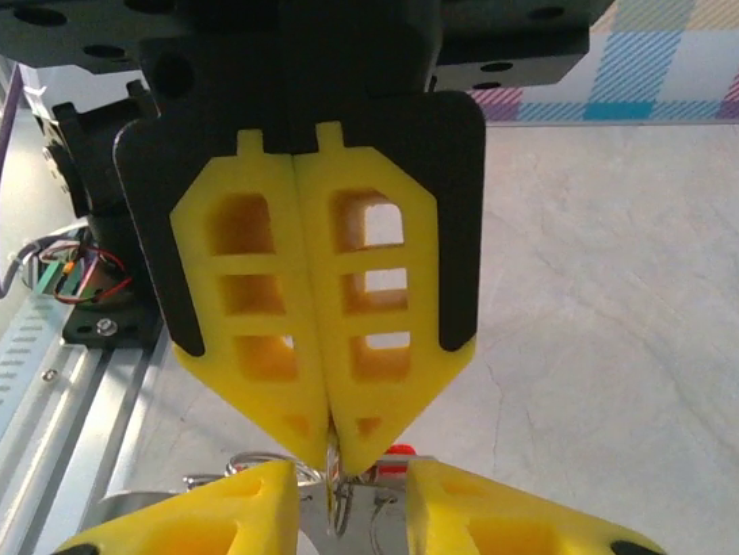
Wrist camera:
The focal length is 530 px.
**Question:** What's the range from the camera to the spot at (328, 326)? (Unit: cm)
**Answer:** That's 8.3cm.

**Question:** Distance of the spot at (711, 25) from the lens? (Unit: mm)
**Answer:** I'd estimate 646mm.

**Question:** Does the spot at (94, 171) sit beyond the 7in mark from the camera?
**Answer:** yes

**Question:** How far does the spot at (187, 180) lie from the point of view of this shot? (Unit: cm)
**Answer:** Around 7.6cm.

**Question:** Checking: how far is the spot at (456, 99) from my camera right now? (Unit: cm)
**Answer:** It's about 6.9cm away.

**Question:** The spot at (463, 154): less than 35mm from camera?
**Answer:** no

